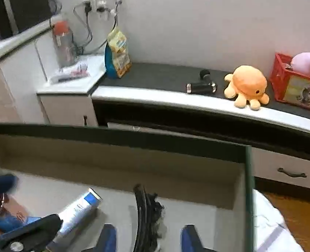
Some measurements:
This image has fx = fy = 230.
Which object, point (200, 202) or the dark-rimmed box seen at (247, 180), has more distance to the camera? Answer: The more distant is point (200, 202).
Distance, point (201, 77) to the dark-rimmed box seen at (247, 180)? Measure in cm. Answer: Roughly 91.3 cm.
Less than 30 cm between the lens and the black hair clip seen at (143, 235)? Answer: yes
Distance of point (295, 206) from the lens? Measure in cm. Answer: It's 92.7 cm away.
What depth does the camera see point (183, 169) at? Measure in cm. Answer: The camera is 19.4 cm from point (183, 169).
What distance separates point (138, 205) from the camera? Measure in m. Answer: Roughly 0.175 m from the viewpoint.
